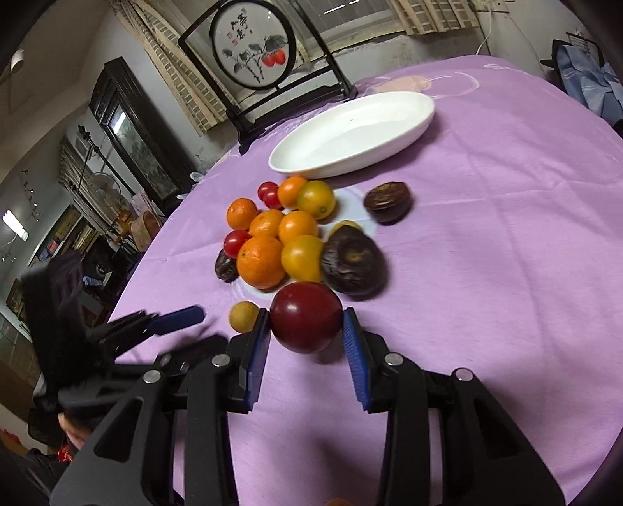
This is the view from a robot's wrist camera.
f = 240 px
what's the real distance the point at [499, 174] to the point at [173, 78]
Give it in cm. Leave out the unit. 146.4
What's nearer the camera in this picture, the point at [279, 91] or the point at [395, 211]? point at [395, 211]
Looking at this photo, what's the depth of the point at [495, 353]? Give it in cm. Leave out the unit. 8.4
